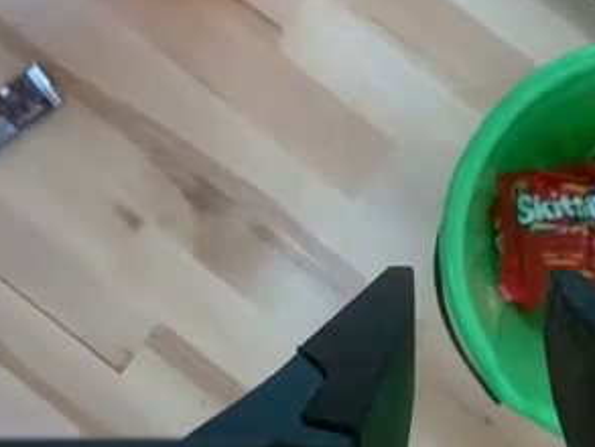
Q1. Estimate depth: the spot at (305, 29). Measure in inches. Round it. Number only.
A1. 16

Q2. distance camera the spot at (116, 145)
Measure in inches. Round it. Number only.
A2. 17

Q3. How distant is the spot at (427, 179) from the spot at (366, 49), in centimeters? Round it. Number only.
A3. 9

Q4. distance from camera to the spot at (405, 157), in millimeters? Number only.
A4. 396

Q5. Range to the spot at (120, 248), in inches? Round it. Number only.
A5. 18

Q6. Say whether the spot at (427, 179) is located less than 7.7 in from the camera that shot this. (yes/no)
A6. no

